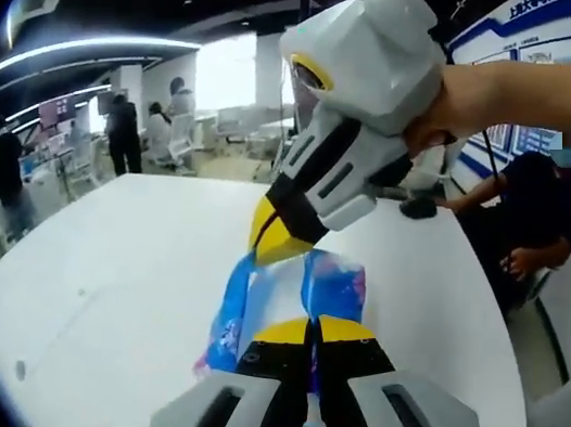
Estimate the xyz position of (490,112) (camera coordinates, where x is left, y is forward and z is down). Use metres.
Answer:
(-0.128, 0.092, -0.067)

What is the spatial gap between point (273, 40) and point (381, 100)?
16.604 feet

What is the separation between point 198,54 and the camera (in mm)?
4243

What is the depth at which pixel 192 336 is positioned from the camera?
21.0 cm

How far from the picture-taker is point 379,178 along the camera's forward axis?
0.117 m

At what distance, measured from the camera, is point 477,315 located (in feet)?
0.628

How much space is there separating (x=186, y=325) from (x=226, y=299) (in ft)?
0.437

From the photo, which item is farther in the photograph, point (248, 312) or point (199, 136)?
point (199, 136)

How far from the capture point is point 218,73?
4329 mm

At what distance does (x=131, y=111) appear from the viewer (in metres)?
2.118

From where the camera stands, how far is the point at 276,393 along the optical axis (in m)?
0.051

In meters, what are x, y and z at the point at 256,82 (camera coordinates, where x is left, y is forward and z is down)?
(0.676, 4.236, -2.723)

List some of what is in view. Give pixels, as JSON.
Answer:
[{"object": "seated person", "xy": [538, 217]}]

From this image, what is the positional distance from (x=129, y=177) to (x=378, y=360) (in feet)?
3.212

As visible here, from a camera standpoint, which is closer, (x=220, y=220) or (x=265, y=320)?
(x=265, y=320)

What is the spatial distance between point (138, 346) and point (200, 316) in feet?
0.294

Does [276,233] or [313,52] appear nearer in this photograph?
[313,52]

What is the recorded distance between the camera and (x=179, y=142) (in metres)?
2.639
